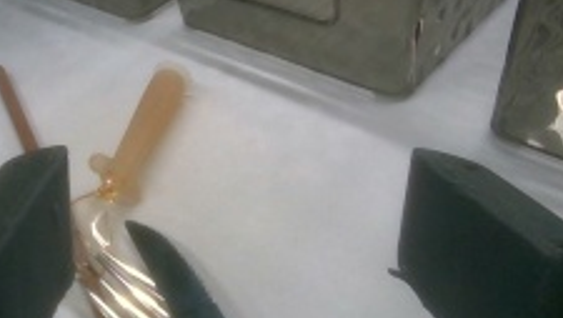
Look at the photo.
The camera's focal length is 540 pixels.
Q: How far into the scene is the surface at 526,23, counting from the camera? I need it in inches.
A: 7.9 in
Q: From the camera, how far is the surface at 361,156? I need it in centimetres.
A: 24.1 cm
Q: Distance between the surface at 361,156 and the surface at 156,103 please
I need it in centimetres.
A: 10.5 cm
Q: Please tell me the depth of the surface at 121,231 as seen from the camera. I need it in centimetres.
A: 21.9 cm
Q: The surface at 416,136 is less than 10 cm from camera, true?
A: no
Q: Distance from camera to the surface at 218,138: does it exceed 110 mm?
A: yes
